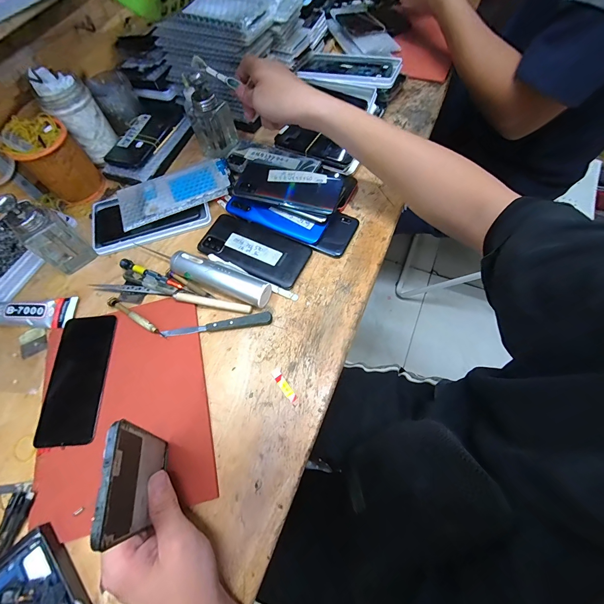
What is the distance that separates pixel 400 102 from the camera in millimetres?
559

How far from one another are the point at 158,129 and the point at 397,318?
3.134ft

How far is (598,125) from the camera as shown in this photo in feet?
1.778

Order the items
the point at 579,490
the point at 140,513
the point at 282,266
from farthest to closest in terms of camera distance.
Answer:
the point at 282,266, the point at 140,513, the point at 579,490

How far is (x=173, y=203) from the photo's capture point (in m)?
0.469

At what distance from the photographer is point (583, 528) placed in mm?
171

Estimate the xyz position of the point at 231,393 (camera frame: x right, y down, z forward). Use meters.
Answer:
(-0.085, 0.111, 0.362)

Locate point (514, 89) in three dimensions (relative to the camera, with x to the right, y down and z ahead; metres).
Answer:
(0.334, -0.334, 0.469)

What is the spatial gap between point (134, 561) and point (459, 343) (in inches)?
41.80

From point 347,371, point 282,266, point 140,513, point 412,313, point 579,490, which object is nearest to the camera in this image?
point 579,490

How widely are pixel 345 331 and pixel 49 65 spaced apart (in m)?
0.617

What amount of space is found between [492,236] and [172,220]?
445mm

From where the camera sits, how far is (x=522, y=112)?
478 mm

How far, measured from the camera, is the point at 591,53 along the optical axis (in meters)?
0.405

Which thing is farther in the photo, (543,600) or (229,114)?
(229,114)

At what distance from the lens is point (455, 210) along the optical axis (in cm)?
35.5

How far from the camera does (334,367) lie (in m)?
0.366

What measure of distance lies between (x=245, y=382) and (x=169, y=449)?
0.108 metres

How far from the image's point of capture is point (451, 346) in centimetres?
105.4

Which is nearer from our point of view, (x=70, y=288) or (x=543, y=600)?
(x=543, y=600)

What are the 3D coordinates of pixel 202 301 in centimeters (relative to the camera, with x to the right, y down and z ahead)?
(-13.4, 0.0, 40.3)

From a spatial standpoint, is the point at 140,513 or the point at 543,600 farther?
the point at 140,513

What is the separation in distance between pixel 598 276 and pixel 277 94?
369 millimetres
